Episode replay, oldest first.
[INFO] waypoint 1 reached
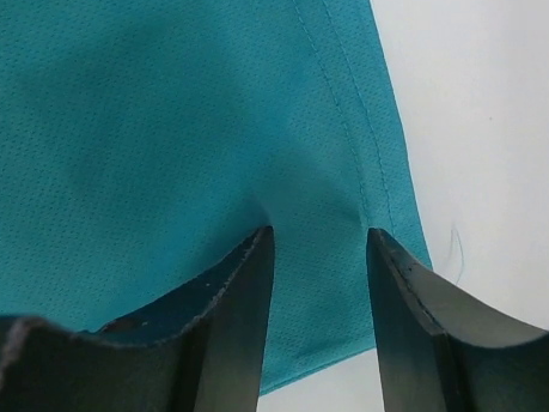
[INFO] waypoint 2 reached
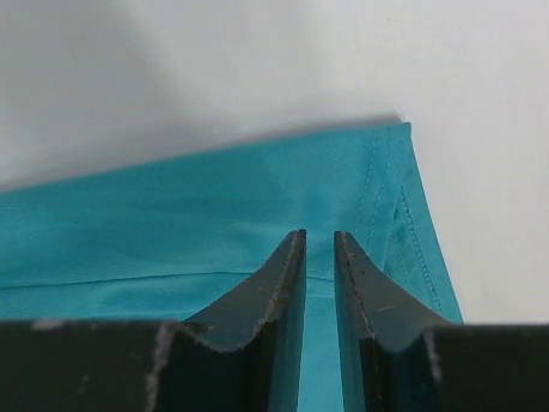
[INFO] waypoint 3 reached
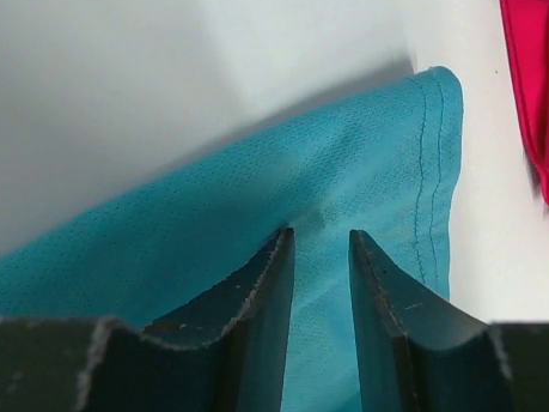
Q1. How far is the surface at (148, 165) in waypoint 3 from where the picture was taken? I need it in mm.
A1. roughly 122 millimetres

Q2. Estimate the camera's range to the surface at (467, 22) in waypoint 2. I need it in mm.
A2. roughly 195 millimetres

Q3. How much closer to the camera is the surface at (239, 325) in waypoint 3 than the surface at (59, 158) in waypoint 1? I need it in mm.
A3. 59 millimetres

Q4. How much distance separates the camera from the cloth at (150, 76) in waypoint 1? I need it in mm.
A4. roughly 133 millimetres

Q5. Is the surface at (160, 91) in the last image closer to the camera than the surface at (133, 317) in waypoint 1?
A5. no

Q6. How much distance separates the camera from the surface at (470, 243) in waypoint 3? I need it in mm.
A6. roughly 226 millimetres

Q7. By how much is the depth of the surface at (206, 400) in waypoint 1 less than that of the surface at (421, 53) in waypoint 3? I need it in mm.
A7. 97 millimetres

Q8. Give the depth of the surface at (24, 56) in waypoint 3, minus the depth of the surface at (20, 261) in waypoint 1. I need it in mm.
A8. -41 millimetres

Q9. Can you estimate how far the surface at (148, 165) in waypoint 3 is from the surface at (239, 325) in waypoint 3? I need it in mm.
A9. roughly 60 millimetres

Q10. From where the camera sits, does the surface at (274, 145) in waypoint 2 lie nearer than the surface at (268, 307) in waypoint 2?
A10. no

